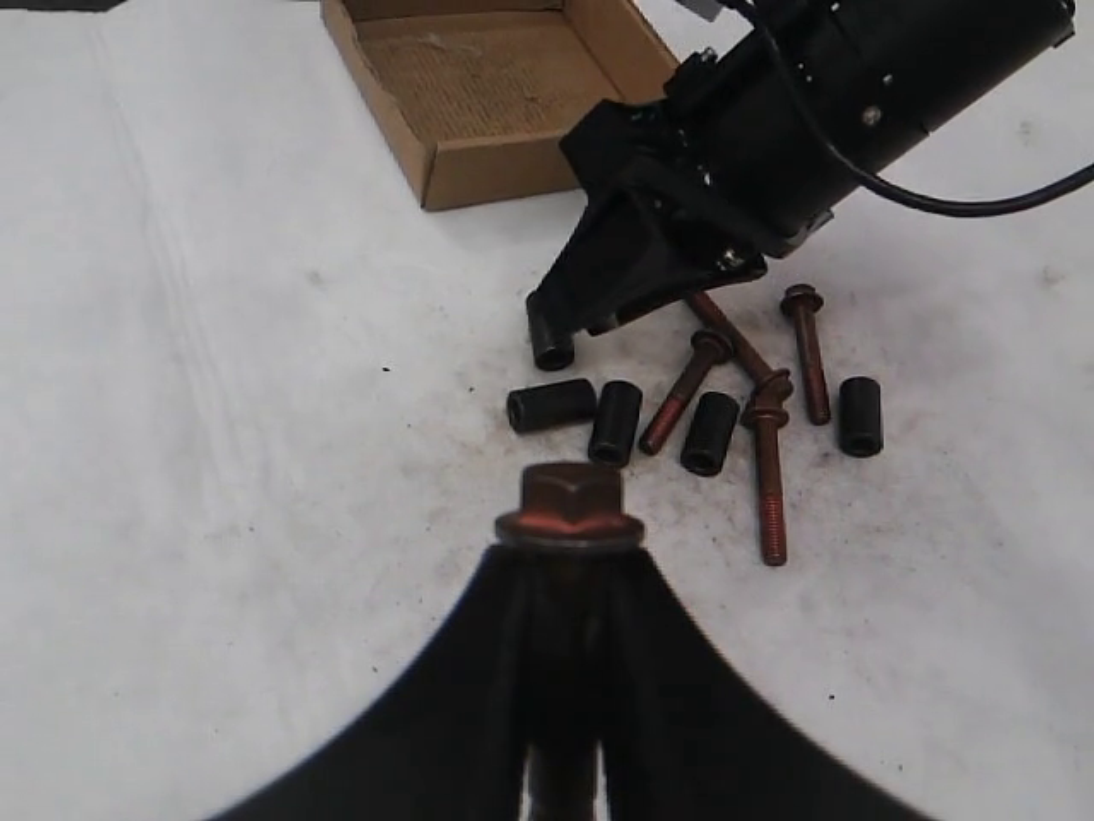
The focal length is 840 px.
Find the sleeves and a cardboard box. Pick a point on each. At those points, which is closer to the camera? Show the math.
Sleeves: pixel (551, 407), depth ≈ 33.6 cm
Cardboard box: pixel (511, 168), depth ≈ 40.2 cm
Compare the depths: 33.6 < 40.2
Closer to the camera: sleeves
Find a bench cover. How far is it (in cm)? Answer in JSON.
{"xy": [224, 430], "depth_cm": 31.0}
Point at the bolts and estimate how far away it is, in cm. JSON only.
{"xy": [770, 460], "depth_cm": 35.4}
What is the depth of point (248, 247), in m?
0.36
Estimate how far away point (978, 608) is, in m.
0.35
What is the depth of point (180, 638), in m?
0.27
